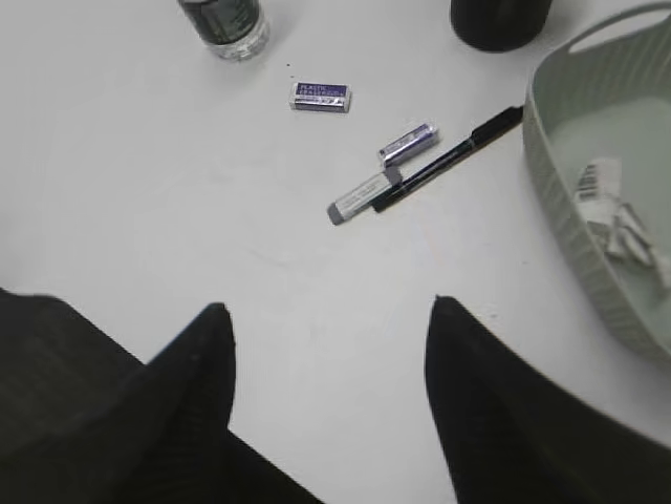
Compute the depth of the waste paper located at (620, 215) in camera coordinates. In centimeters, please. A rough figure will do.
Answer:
34 cm
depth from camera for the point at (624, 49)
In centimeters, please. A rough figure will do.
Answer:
34 cm
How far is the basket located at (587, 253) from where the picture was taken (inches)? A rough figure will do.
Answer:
12 in
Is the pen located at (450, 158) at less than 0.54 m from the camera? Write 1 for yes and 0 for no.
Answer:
1
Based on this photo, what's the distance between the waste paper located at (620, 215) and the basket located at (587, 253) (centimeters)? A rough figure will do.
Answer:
6 cm
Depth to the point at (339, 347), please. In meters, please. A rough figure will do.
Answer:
0.38 m
